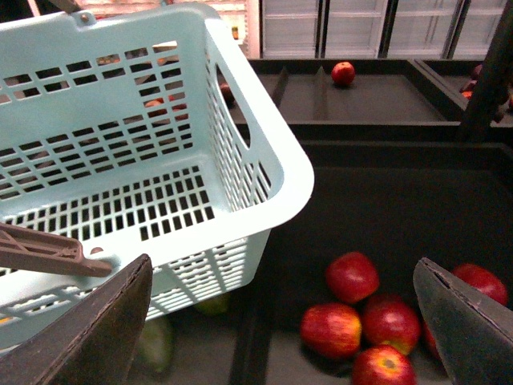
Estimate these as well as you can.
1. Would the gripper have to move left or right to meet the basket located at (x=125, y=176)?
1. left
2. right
1. left
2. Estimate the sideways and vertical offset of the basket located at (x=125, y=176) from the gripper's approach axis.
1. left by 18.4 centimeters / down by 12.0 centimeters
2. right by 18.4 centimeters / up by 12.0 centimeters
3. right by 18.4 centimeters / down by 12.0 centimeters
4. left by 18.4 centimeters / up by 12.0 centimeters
1. left by 18.4 centimeters / down by 12.0 centimeters
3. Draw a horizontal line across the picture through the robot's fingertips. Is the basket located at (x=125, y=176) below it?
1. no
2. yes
1. no
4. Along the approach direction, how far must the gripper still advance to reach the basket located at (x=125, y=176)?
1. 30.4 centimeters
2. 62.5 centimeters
1. 30.4 centimeters
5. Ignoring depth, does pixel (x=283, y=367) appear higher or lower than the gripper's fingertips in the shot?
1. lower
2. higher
1. lower
